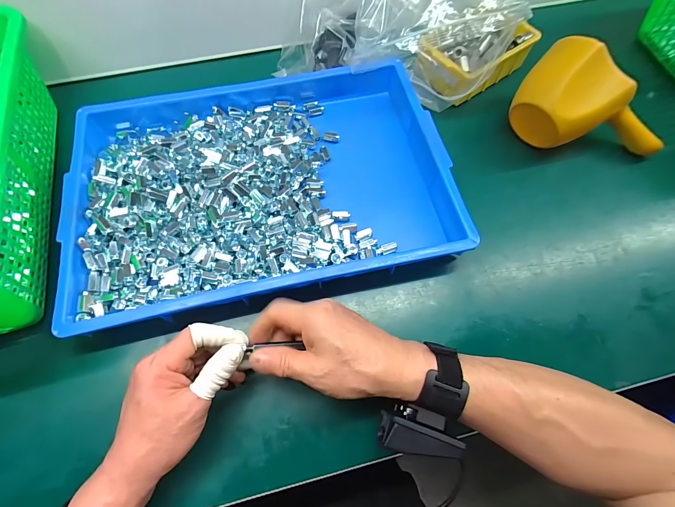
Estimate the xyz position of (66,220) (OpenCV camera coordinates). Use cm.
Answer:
(-29.0, -3.5, 34.9)

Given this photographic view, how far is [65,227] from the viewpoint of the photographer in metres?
0.34

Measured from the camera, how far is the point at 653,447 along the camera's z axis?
0.777 feet

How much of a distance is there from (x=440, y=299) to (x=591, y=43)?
329mm

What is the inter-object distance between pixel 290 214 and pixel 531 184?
313 millimetres

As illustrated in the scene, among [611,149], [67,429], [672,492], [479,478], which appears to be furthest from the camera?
[479,478]

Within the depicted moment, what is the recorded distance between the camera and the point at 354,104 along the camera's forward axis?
45.9cm

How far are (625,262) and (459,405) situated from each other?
0.936ft

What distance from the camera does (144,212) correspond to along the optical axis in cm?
36.8

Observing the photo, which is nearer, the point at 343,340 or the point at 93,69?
the point at 343,340

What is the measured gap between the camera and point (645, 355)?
340 mm

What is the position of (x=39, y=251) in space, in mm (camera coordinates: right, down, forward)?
(-323, -2, 353)

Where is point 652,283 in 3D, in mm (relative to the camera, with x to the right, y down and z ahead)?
(353, 33, 365)

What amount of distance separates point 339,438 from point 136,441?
0.17 metres

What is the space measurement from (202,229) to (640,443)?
430 millimetres

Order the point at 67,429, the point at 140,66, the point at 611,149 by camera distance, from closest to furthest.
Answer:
the point at 67,429 → the point at 611,149 → the point at 140,66

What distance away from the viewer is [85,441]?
0.32 metres

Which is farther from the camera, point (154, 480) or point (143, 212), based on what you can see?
point (143, 212)

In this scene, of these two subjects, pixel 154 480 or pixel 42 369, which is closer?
pixel 154 480

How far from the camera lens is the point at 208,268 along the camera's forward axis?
0.35m

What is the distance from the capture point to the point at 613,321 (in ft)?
1.15

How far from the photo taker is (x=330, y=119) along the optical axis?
45.3 cm

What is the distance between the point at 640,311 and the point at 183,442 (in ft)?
1.55
